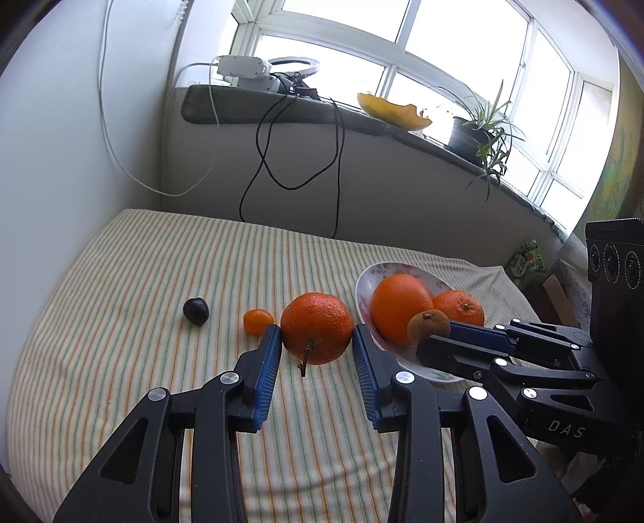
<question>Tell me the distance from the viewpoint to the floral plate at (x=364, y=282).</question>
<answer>Roughly 0.278 m.</answer>
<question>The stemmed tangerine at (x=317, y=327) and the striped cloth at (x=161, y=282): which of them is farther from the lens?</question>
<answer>The striped cloth.</answer>
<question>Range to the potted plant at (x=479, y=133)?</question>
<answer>Roughly 0.452 m.</answer>
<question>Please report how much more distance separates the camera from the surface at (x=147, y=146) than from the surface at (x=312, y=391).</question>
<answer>Roughly 0.159 m.</answer>
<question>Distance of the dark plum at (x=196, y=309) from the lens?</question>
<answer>Roughly 0.203 m.</answer>
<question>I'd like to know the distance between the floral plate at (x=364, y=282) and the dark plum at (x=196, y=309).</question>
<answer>Roughly 0.181 m.</answer>
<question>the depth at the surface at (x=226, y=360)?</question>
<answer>Roughly 0.192 m.</answer>
